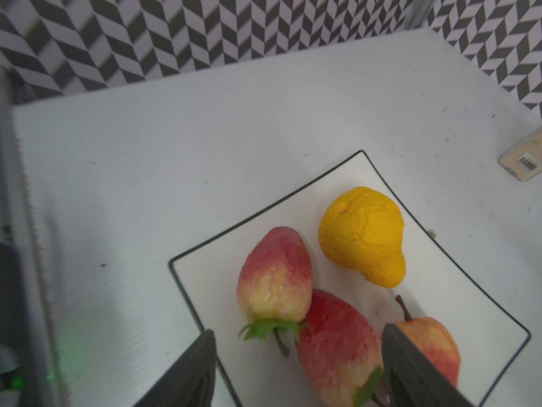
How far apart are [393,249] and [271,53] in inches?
16.21

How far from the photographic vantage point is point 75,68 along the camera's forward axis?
30.6cm

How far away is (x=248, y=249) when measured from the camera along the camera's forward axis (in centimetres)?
20.4

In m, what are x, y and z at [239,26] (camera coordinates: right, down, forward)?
(-0.047, -0.261, 0.374)

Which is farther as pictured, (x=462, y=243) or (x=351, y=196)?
(x=462, y=243)

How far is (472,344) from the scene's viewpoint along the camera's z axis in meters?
0.182

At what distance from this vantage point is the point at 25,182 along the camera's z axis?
0.707 ft

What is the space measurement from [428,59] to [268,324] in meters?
0.525

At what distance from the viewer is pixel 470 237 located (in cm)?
23.7

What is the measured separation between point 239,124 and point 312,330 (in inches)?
8.91

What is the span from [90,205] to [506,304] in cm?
40.1

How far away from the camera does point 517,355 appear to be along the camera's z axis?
0.181m

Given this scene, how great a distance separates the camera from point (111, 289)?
0.180m

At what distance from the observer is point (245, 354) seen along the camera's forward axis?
0.166m

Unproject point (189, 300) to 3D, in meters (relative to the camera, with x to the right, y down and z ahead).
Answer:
(-0.063, 0.072, 0.180)

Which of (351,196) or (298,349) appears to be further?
(351,196)

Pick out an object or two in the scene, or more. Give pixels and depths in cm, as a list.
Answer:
- redder strawberry-like fruit [337, 348]: 13.0 cm
- square black-rimmed plate [294, 208]: 23.0 cm

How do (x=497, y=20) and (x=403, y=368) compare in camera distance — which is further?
(x=497, y=20)
